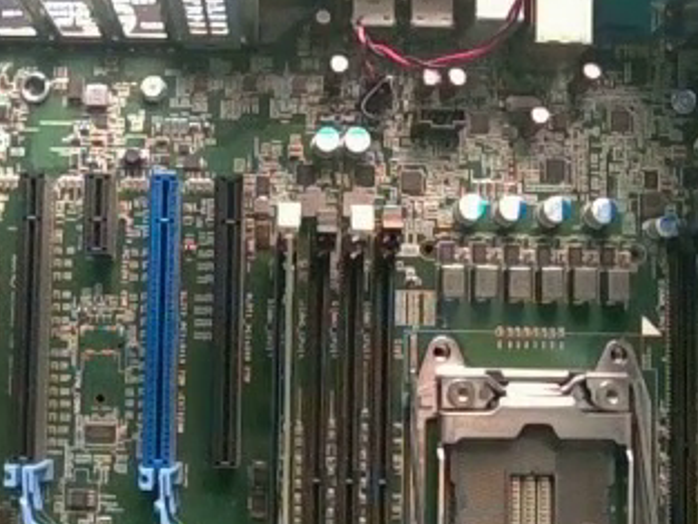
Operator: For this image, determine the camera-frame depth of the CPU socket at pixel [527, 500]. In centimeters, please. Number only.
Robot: 27.9
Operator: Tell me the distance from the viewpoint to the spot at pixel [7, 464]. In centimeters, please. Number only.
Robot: 25.6
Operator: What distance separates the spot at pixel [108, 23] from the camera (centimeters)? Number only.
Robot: 26.4
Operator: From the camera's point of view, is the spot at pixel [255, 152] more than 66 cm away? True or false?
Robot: False
